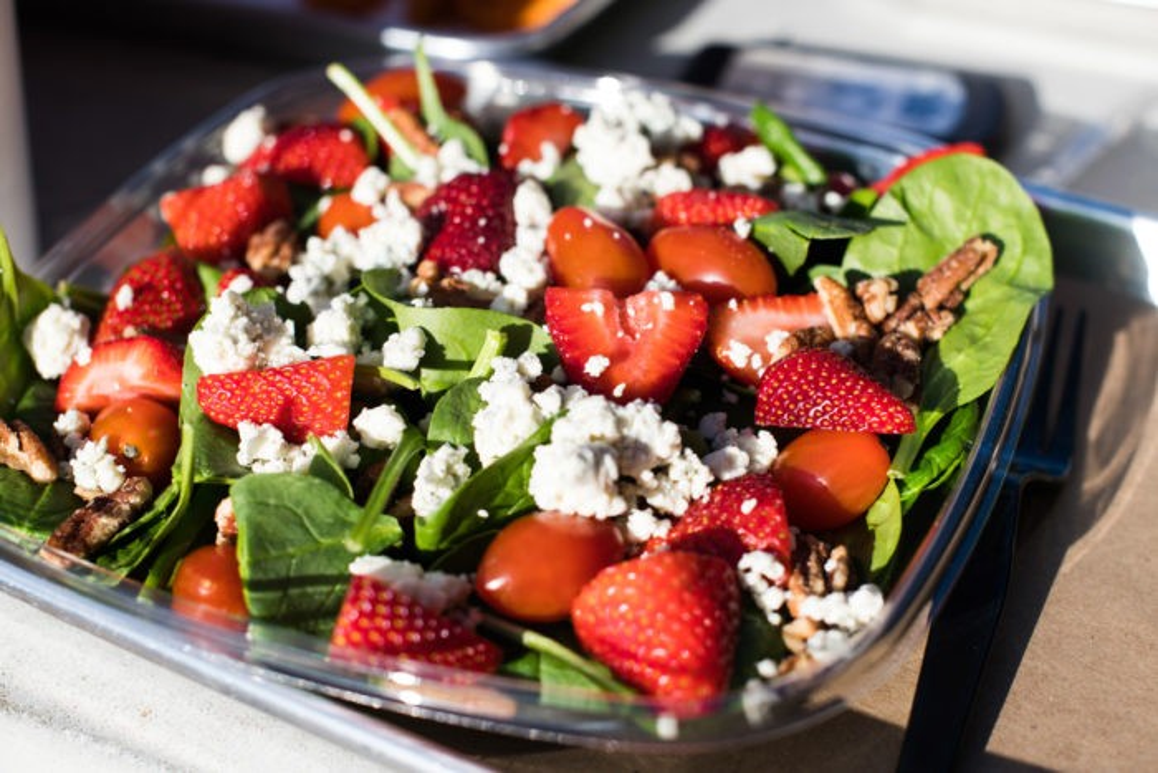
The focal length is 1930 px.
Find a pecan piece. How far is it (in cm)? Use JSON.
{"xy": [101, 518], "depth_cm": 35.1}
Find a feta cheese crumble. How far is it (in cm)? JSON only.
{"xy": [57, 340], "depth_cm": 39.6}
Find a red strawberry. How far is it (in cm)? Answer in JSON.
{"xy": [404, 631], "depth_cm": 31.7}
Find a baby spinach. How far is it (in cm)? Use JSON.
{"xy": [988, 303], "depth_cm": 39.1}
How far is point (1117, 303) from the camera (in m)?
0.447
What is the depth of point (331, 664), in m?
0.316
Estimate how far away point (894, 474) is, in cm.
35.5
